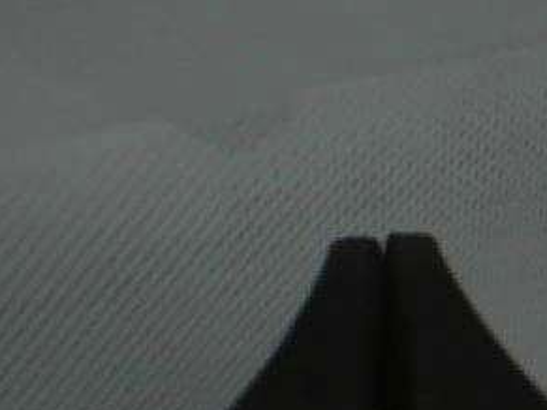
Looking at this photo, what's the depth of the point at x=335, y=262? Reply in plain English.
Around 11.1 centimeters.
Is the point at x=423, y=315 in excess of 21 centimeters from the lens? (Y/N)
N
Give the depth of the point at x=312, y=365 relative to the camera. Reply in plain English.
9.0 centimeters from the camera.
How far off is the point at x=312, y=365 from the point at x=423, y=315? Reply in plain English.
Around 1.4 centimeters.
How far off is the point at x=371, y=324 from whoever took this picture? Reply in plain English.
That's 9.8 centimeters.
